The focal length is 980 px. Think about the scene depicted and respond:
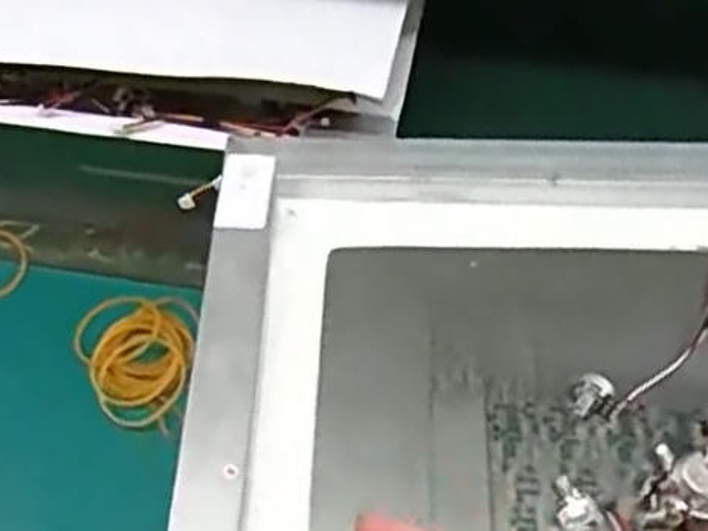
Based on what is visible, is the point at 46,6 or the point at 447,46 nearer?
the point at 46,6

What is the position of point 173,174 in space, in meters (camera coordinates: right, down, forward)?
(-0.099, -0.050, 0.535)

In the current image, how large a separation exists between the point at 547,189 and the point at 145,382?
0.22 meters

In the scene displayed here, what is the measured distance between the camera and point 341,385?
46.1 centimetres

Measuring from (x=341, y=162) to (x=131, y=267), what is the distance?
4.82 inches

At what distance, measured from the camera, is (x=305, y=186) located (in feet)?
1.68

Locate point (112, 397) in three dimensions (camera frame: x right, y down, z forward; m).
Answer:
(-0.111, 0.061, 0.446)

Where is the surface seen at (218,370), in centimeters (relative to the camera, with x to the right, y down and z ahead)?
(-6.1, 4.7, 43.7)

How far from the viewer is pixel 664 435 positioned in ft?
1.45

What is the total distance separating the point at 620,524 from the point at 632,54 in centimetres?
31.2

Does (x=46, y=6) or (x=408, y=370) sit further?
(x=46, y=6)

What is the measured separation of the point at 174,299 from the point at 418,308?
12.0cm

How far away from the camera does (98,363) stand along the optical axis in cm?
45.6

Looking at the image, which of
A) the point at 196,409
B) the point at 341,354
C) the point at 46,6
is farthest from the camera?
the point at 46,6

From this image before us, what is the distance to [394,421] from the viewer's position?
1.475ft

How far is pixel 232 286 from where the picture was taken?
46.8cm

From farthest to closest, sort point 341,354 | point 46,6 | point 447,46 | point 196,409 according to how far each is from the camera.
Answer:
point 447,46, point 46,6, point 341,354, point 196,409

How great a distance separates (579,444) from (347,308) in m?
0.13

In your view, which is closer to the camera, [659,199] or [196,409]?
[196,409]

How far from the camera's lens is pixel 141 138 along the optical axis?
563mm

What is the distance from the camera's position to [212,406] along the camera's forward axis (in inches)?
16.79

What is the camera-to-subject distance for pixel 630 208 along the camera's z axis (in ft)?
1.65

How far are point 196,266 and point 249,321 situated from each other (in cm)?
5.7
